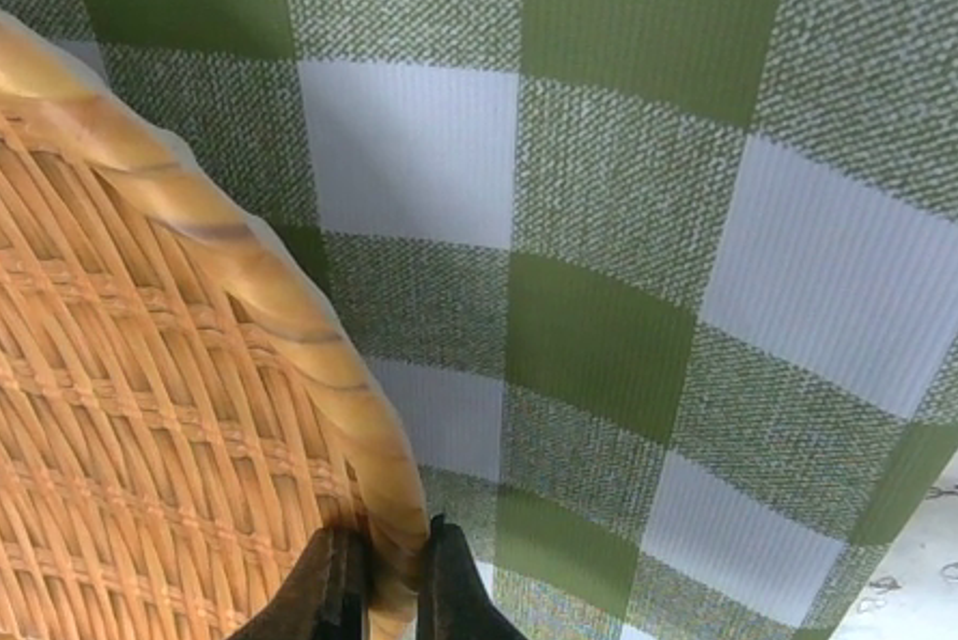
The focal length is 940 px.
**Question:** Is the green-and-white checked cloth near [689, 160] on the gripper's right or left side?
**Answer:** Right

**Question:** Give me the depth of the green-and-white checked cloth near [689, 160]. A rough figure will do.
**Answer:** 4 in

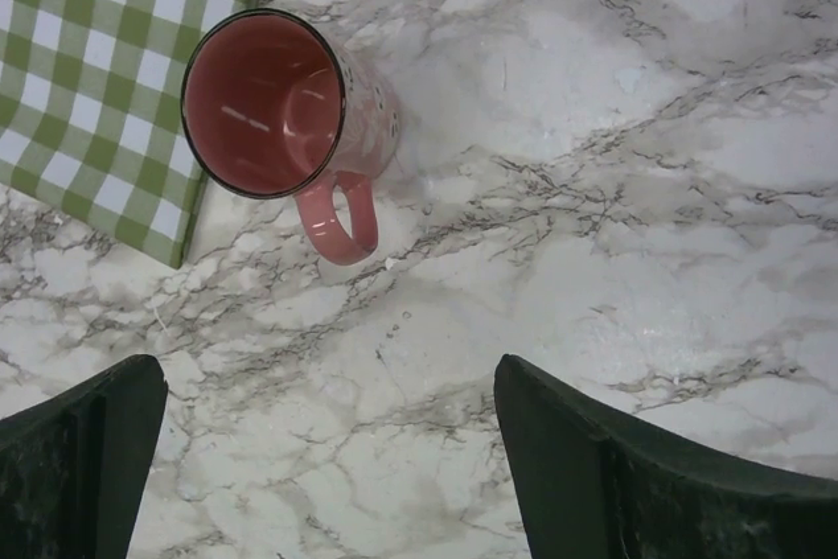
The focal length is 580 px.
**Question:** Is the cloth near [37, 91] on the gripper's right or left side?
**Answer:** Left

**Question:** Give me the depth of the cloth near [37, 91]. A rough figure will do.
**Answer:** 18 in

